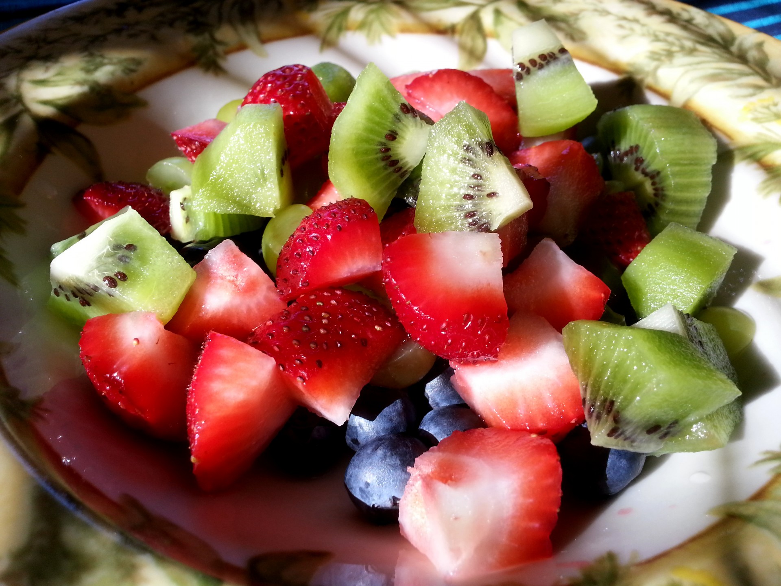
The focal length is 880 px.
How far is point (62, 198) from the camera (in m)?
0.20
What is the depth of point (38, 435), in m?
0.15
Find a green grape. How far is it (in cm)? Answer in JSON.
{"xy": [281, 232], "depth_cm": 18.3}
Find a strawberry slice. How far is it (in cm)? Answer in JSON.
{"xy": [232, 410], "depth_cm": 15.6}
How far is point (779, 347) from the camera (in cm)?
17.7
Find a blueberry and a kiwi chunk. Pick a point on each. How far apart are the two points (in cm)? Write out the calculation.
Blueberry: pixel (381, 475), depth ≈ 15.9 cm
Kiwi chunk: pixel (642, 384), depth ≈ 15.2 cm
Difference in the image plane ≈ 4.8 cm
Depth difference = 15.9 - 15.2 = 0.7 cm
Distance = √(difference in the image plane² + depth difference²) = √(4.8² + 0.7²) = 4.9 cm
